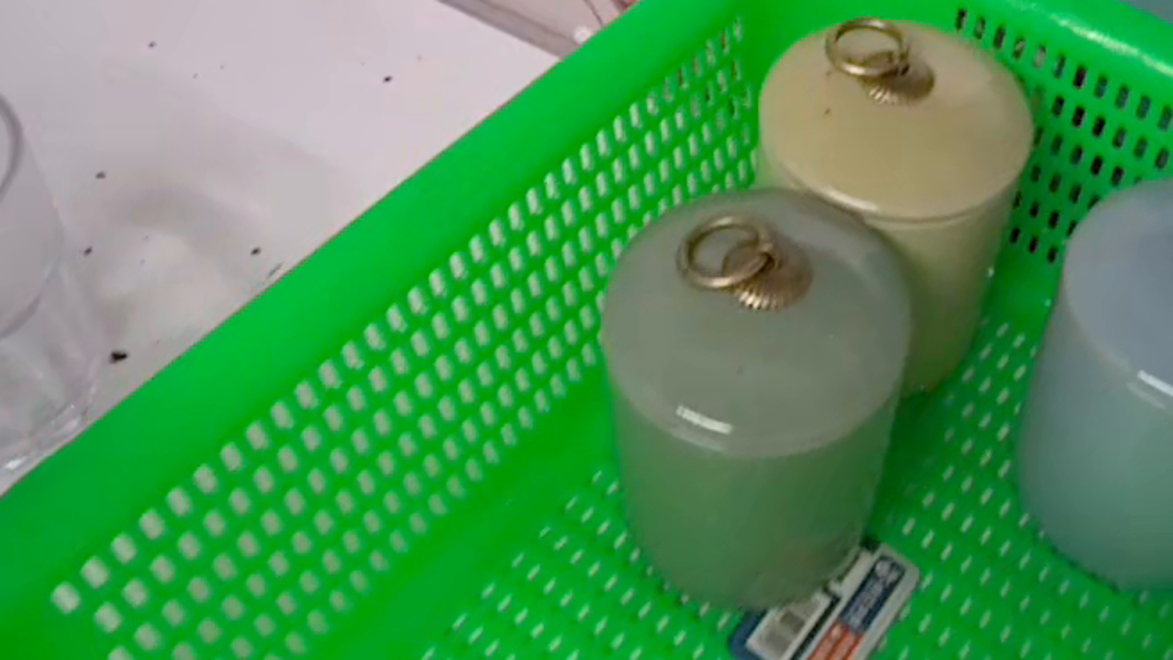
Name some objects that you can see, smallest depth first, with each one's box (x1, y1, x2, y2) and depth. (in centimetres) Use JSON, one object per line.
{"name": "pastel lidded canister", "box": [601, 190, 910, 608], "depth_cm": 29.2}
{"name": "pastel lidded canister", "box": [760, 18, 1034, 392], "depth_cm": 33.8}

